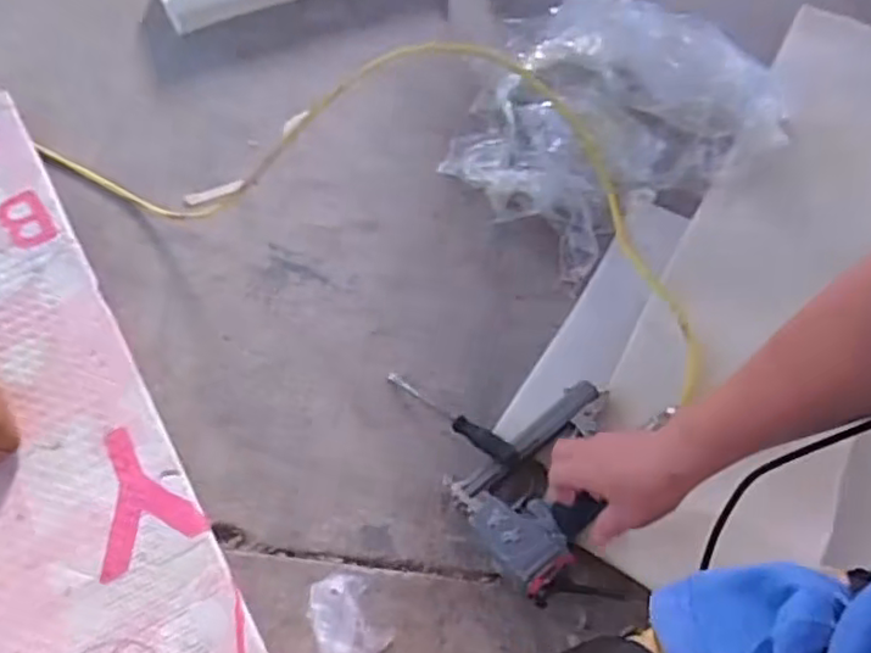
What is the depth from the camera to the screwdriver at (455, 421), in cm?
72.6
